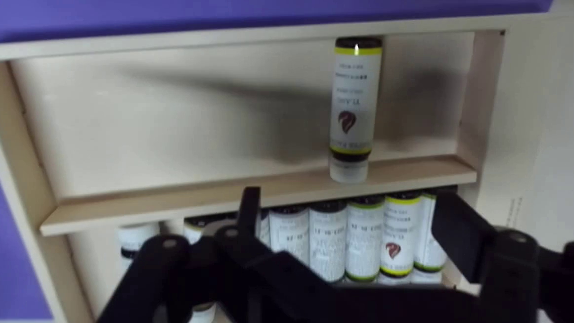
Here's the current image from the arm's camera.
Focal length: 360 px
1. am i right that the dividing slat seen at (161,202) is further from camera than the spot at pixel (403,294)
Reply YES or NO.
YES.
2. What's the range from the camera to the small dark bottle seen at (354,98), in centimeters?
It's roughly 19.0 cm from the lens.
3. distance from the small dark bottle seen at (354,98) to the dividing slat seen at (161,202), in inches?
4.8 in
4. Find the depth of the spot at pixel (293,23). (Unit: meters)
Its depth is about 0.191 m.
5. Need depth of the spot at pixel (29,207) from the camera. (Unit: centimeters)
The spot at pixel (29,207) sits about 18.2 cm away.
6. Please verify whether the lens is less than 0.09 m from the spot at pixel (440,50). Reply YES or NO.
NO.
